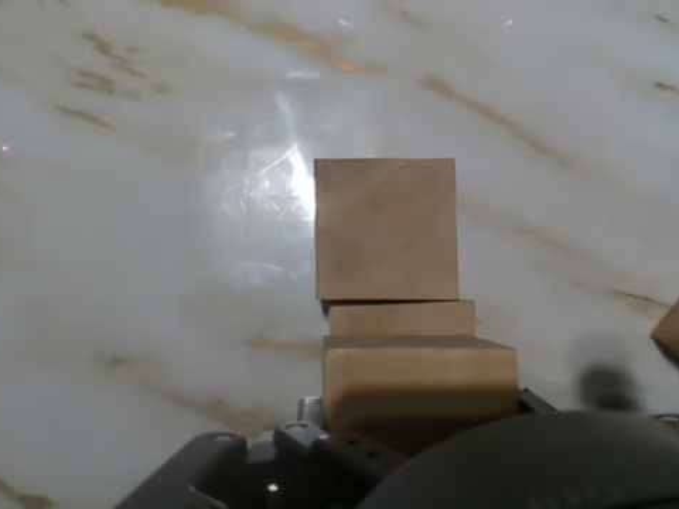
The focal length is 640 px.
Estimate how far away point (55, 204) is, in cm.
32.4
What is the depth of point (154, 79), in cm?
32.5
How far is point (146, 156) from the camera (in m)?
0.323
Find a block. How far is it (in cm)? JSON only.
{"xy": [386, 214], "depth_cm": 25.9}
